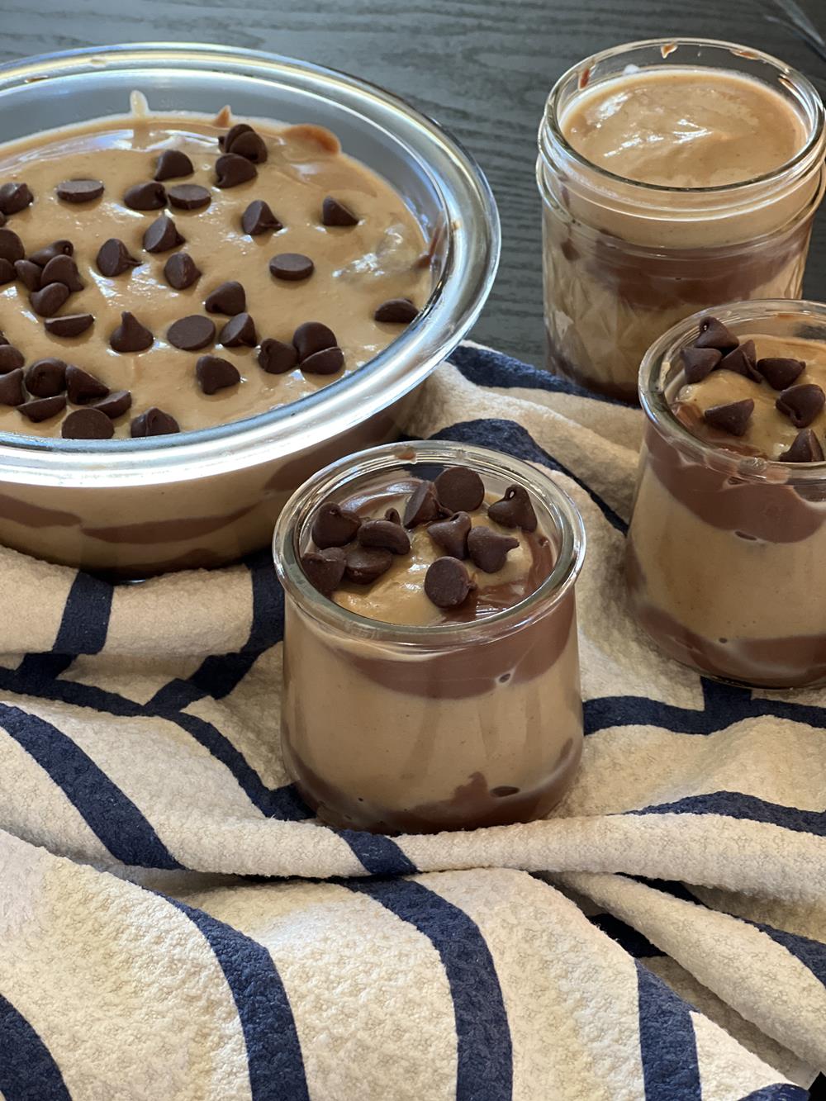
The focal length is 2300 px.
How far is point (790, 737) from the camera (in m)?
0.55
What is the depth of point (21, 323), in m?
0.60
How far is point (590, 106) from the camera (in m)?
0.63
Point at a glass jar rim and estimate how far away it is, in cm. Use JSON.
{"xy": [405, 462], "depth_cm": 53.8}
